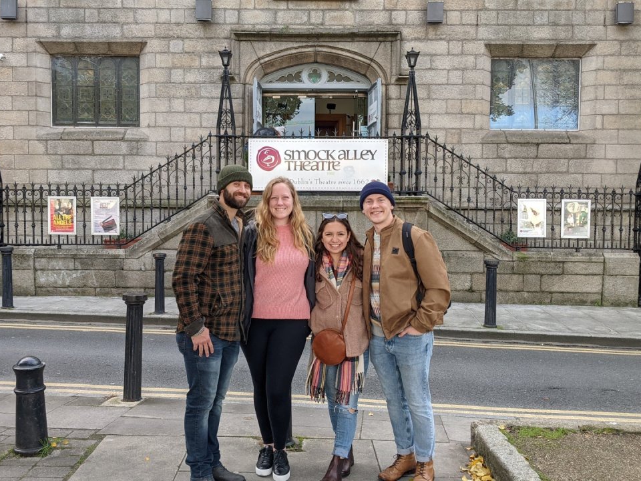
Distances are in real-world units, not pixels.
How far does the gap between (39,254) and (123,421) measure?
7.93m

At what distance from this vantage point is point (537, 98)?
15312mm

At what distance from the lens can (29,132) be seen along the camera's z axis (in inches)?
570

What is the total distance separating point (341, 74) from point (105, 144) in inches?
239

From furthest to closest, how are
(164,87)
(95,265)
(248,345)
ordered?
(164,87), (95,265), (248,345)

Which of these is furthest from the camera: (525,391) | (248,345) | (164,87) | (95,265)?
(164,87)

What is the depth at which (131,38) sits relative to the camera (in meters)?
14.4

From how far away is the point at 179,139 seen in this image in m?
14.6

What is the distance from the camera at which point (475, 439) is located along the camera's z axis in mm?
4527

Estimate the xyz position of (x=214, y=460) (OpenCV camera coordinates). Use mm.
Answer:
(-684, 1420, 3923)

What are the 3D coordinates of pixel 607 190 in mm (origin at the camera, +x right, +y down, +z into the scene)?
(6660, -1154, 14510)

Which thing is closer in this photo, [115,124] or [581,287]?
[581,287]

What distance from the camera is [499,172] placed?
48.3ft

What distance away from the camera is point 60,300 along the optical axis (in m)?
11.2

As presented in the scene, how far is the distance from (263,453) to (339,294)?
1.17 meters

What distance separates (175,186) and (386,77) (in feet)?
18.6

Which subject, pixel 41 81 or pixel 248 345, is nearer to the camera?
pixel 248 345

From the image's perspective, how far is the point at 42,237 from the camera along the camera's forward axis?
1213 cm

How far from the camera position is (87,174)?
14.6 metres

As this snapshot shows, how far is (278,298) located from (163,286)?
7.08 metres

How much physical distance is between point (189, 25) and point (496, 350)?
10340mm

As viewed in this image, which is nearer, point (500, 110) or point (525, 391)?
point (525, 391)

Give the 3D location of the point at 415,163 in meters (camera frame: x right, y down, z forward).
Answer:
(2.05, -1.67, 13.33)
